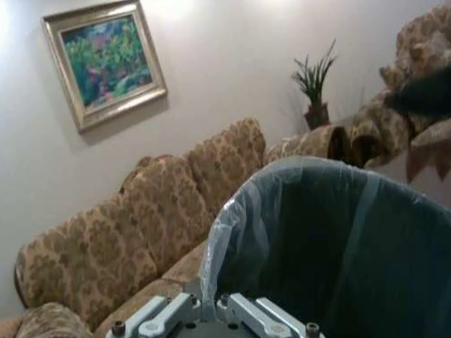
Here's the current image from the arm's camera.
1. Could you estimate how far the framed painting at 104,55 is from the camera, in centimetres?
roughly 227.2 centimetres
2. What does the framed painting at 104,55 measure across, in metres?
roughly 0.774 metres
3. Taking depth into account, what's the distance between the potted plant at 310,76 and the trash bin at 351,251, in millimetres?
roughly 3183 millimetres
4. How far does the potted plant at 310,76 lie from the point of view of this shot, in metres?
roughly 3.119 metres
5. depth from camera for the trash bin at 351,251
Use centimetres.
roughly 31.2 centimetres
